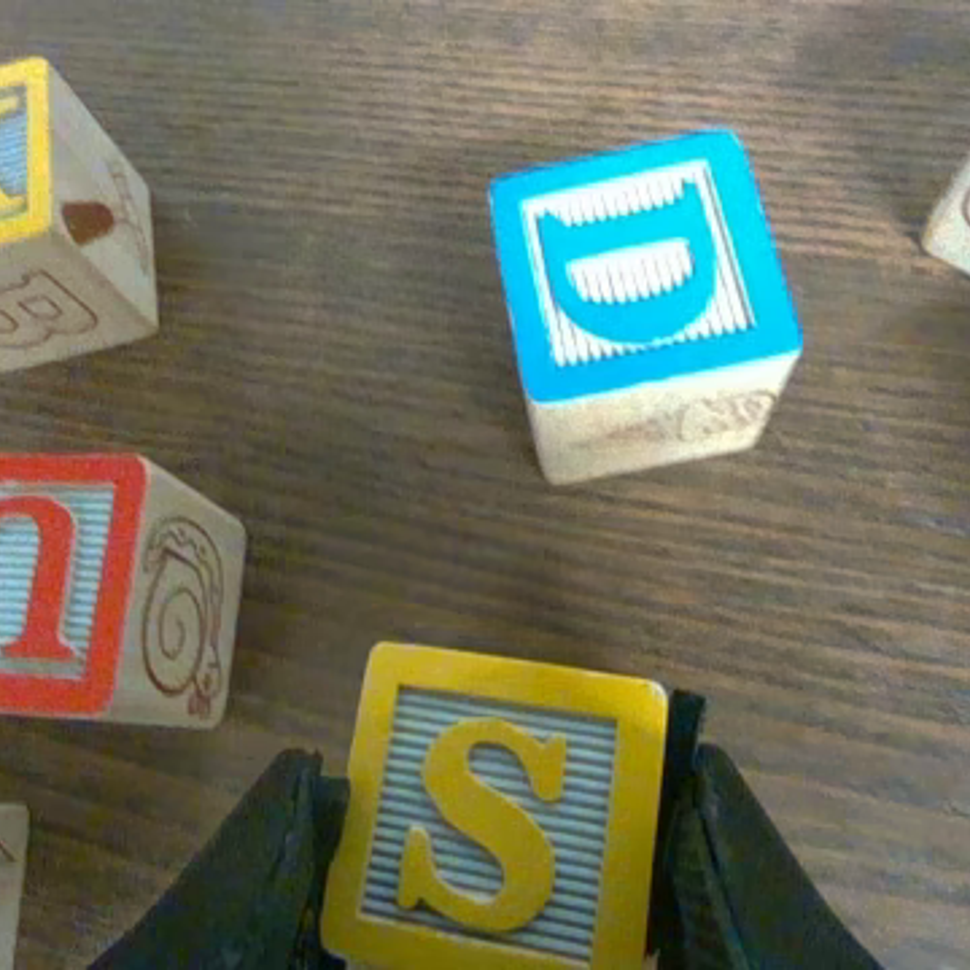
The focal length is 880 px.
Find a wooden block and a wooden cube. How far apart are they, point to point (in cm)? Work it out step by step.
Wooden block: at (639, 270), depth ~ 10.0 cm
Wooden cube: at (71, 583), depth ~ 10.0 cm
Gap in the image plane ~ 7.4 cm
Depth gap = 10.0 - 10.0 = 0.0 cm
Total distance = sqrt(gap in the image plane**2 + depth gap**2) = sqrt(7.4**2 + 0.0**2) = 7.4 cm
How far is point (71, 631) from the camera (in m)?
0.098
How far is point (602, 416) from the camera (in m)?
0.103
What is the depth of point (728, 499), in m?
0.121
